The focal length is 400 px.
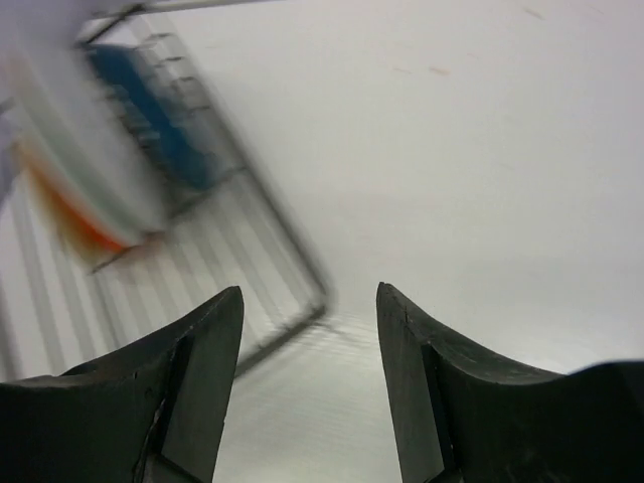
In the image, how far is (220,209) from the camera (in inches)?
17.51

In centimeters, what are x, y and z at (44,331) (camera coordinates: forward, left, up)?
(44.5, 31.6, -9.9)

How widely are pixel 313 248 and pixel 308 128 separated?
0.152 meters

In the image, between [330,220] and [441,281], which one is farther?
[330,220]

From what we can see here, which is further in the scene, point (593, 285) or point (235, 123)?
point (235, 123)

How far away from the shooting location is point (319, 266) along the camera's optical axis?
15.42 inches

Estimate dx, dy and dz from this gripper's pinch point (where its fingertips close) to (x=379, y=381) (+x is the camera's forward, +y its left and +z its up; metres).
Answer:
(0.192, -0.053, -0.099)

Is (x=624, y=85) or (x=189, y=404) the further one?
(x=624, y=85)

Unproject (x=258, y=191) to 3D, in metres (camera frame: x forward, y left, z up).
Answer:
(0.441, 0.073, 0.058)

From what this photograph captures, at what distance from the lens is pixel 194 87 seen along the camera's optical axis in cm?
53.5

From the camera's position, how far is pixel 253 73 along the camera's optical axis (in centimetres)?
51.6

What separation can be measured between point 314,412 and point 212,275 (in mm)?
170

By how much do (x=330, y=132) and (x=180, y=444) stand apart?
15.98 inches

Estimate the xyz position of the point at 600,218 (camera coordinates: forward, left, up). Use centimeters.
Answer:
(34.6, -24.3, 2.2)

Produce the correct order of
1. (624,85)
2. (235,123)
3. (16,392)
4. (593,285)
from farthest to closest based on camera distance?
(235,123), (624,85), (593,285), (16,392)

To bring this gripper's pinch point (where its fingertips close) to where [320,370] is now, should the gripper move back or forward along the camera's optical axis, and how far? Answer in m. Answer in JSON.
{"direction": "forward", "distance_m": 0.207}

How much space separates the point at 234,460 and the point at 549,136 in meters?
0.422

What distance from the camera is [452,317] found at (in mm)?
346

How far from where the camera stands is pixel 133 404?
0.066m

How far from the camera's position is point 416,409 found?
0.295ft

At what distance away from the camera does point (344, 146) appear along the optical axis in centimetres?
44.0

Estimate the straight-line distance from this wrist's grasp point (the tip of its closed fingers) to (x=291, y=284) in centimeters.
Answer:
24.4

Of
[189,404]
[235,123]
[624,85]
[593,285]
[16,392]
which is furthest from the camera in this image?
[235,123]

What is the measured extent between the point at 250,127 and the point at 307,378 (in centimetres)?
30.1

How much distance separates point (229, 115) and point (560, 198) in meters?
0.382

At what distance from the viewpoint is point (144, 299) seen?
0.422m

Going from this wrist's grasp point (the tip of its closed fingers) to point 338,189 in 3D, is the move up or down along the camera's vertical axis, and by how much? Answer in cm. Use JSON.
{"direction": "up", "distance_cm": 7.7}
